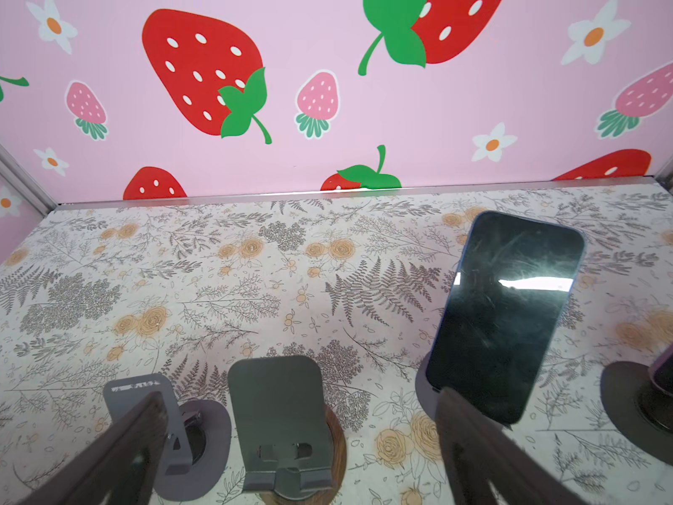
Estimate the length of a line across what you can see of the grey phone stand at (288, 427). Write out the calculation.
Real size ~ 6.7 cm
Opposite edges: (238, 434), (326, 422)
Apparent size = sqrt((326 - 238)**2 + (434 - 422)**2) = 89 px
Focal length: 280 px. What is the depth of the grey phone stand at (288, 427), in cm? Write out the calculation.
Distance from the camera = focal length * real size / apparent size = 280 * 6.7 / 89 = 21.1 cm
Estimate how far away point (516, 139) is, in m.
0.444
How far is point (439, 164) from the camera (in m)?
0.489
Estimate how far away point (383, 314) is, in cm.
35.5
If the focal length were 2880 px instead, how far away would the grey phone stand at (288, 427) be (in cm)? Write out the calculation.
Distance from the camera = focal length * real size / apparent size = 2880 * 6.7 / 89 = 216.8 cm
